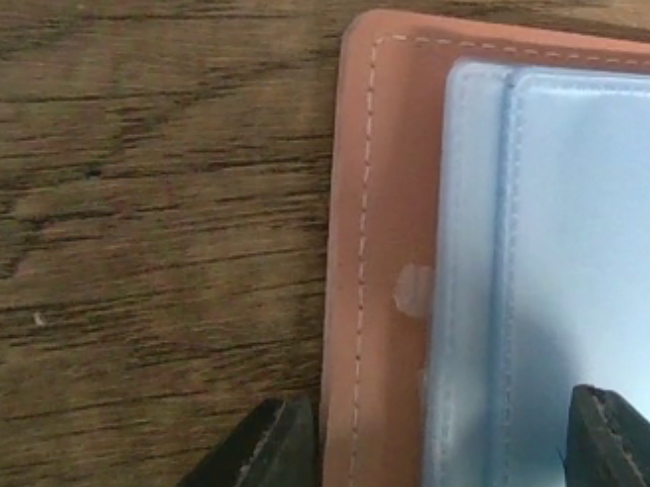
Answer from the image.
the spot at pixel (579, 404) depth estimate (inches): 3.5
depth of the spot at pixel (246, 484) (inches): 2.9
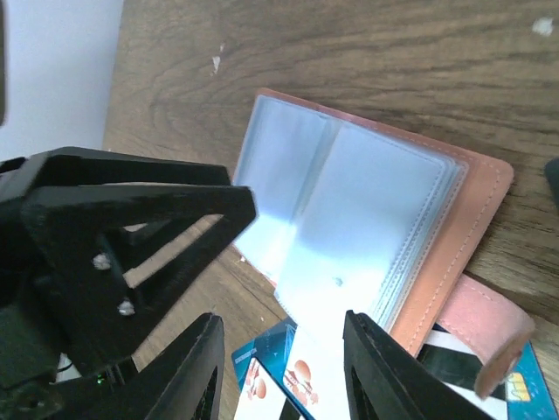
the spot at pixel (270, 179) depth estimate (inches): 7.8
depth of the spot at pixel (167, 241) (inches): 6.8
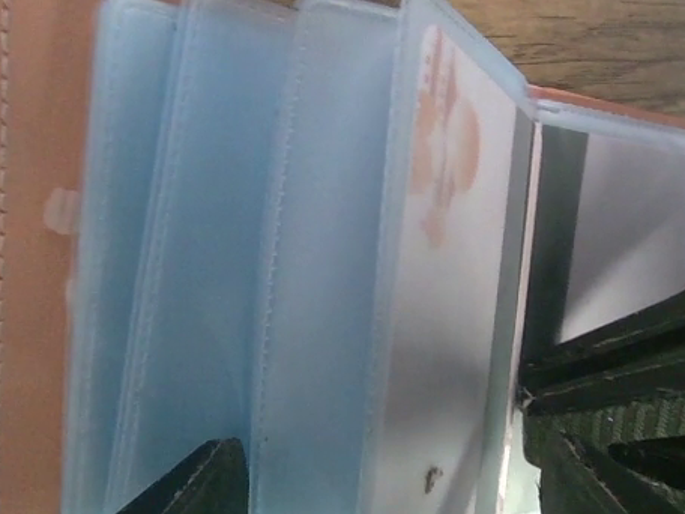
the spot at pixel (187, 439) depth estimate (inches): 3.5
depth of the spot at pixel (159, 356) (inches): 3.4
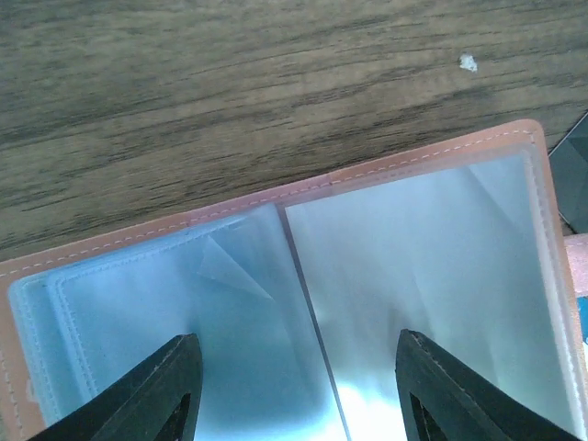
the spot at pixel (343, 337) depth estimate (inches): 3.9
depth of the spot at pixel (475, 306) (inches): 4.0
